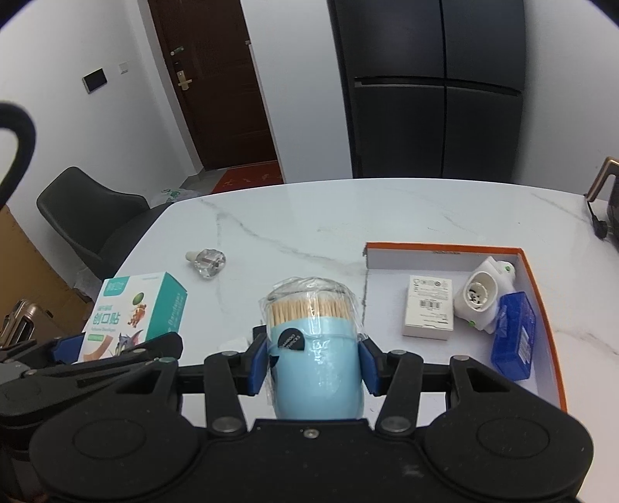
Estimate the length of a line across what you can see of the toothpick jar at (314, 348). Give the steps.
Actual size ≈ 3.7 cm
Edges: (268, 352), (358, 345)
Size in pixels = √((358 - 268)² + (352 - 345)²) = 90 px
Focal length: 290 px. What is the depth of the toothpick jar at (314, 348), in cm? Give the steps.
Distance from the camera = focal length · actual size / size in pixels = 290 · 3.7 / 90 = 11.9 cm
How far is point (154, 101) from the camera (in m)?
1.70
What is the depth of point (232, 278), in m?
0.43
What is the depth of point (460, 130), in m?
1.05
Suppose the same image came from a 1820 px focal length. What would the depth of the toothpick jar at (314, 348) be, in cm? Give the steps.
Distance from the camera = focal length · actual size / size in pixels = 1820 · 3.7 / 90 = 74.8 cm
